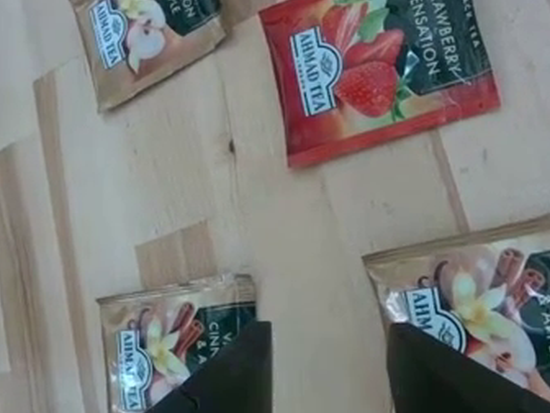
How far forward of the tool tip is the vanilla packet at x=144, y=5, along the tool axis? The vanilla packet at x=144, y=5 lies ahead of the gripper tips, along the gripper axis, by 0.161 meters.
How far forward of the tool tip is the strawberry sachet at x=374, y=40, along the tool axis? The strawberry sachet at x=374, y=40 lies ahead of the gripper tips, along the gripper axis, by 0.106 meters.
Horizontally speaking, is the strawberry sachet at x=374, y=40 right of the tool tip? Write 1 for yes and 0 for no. 1
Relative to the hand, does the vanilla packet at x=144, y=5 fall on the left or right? Compared with the jaws, the vanilla packet at x=144, y=5 is off to the left.
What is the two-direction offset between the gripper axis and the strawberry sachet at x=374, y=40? Aligning the claw with the strawberry sachet at x=374, y=40 in gripper coordinates takes 0.022 meters right and 0.059 meters up.
